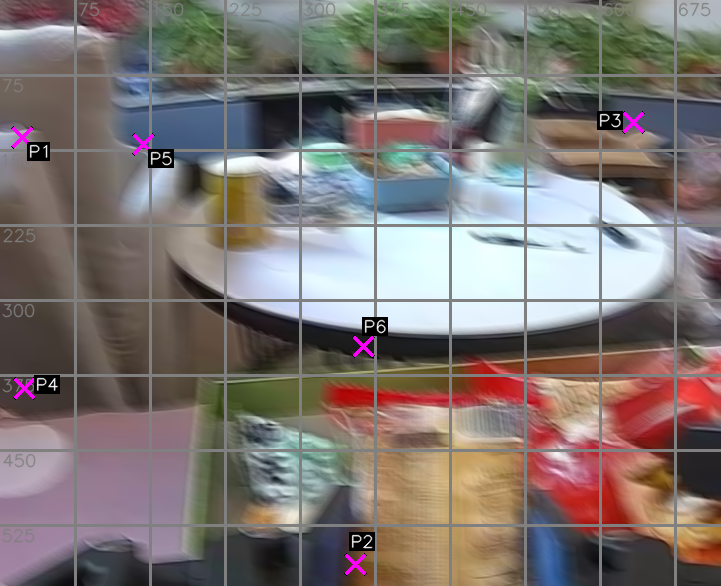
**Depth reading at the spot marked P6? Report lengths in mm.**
742 mm

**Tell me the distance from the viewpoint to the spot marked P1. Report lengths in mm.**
426 mm

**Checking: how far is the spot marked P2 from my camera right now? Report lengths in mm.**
131 mm

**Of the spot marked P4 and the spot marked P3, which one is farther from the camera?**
the spot marked P3

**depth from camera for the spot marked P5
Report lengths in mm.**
2216 mm

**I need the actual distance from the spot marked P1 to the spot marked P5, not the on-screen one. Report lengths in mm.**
1900 mm

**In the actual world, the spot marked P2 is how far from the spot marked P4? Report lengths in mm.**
499 mm

